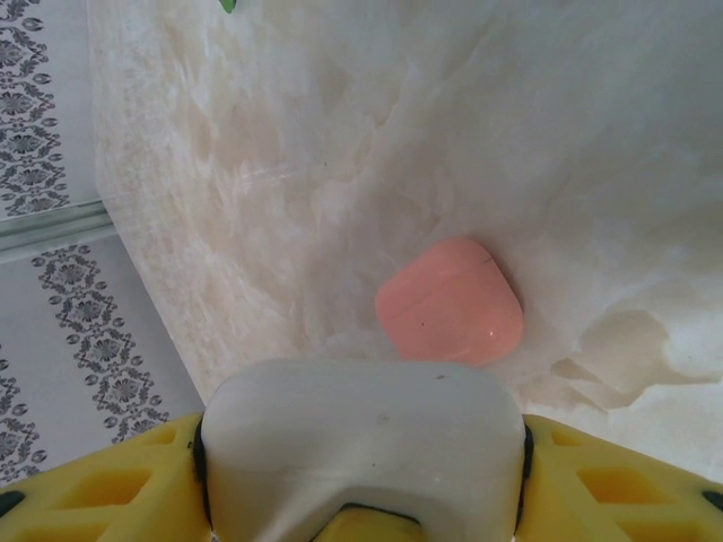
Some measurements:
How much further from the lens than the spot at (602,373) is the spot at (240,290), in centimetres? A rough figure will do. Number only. 20
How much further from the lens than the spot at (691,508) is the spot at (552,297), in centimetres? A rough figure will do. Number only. 8
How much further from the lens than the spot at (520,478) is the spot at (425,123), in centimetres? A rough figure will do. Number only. 8
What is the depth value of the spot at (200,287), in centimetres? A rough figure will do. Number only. 41
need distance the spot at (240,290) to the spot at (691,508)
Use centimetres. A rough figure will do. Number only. 31
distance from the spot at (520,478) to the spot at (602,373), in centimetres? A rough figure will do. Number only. 8
